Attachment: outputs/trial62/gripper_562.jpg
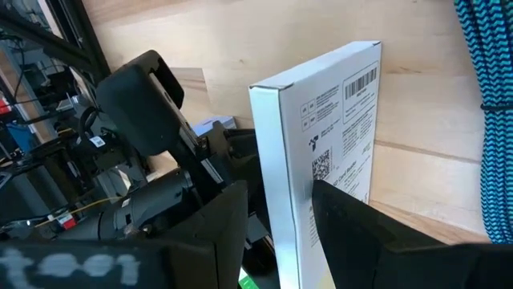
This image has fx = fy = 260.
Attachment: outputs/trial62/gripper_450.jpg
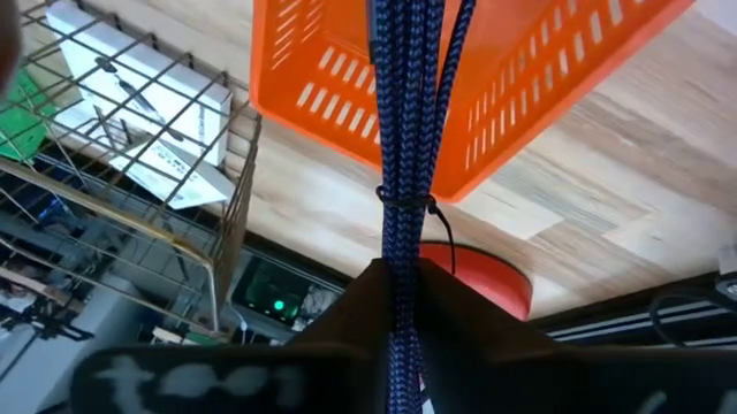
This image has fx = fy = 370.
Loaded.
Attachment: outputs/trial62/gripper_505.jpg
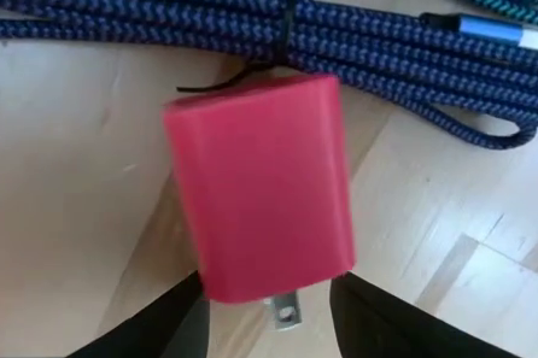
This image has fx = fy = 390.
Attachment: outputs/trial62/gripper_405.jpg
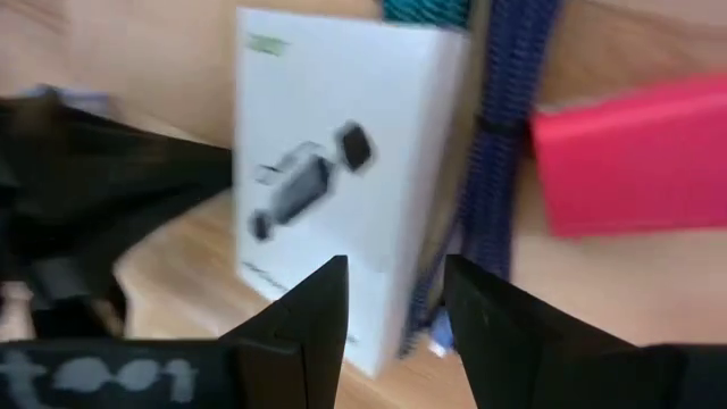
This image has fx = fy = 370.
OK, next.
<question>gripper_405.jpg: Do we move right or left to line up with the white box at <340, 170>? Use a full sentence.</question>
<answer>With respect to the fingers, the white box at <340, 170> is located on the left.</answer>
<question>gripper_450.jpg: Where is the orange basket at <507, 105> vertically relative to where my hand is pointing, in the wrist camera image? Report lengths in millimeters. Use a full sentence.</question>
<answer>Relative to where the jaws point in the wrist view, the orange basket at <507, 105> is 43 millimetres up.</answer>
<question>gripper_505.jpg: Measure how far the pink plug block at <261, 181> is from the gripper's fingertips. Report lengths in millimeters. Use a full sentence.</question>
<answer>From the fingertips, the distance to the pink plug block at <261, 181> comes to 47 millimetres.</answer>
